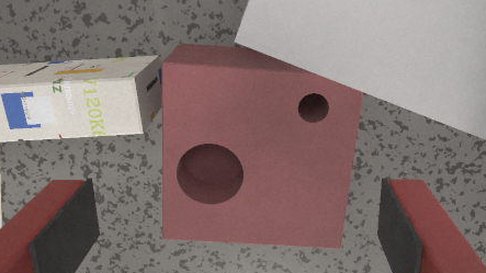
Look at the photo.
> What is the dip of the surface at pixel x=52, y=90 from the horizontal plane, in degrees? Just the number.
2
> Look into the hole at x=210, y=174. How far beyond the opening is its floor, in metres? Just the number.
0.017
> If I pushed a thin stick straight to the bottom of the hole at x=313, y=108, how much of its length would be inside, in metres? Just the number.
0.021
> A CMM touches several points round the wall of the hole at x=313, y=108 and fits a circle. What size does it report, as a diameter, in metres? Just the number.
0.011
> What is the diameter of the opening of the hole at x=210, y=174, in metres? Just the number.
0.024
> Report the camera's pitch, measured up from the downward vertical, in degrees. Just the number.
21
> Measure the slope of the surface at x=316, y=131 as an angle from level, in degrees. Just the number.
0
